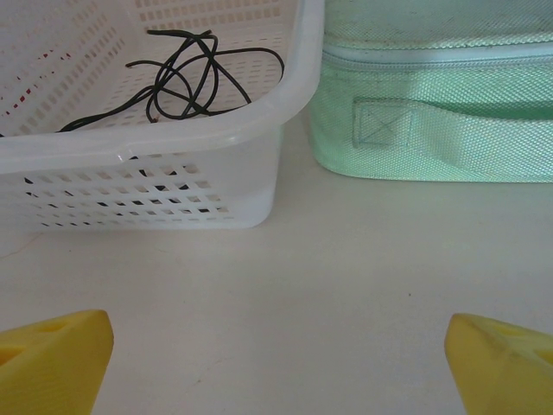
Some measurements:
(1) Checking: how far is the point at (21, 373) from the point at (115, 292)? [centimeters] Leave out the unit.
Solution: 14.4
(2) Is the point at (418, 54) or the point at (320, 288) the nearer one?
Solution: point at (418, 54)
(3) Give me the depth of the point at (21, 373). [centimeters] Leave out the unit.
Solution: 6.3
(4) In the actual world, the point at (418, 54) is how far from the point at (320, 288)? [centimeters] Leave out the unit.
Solution: 12.2
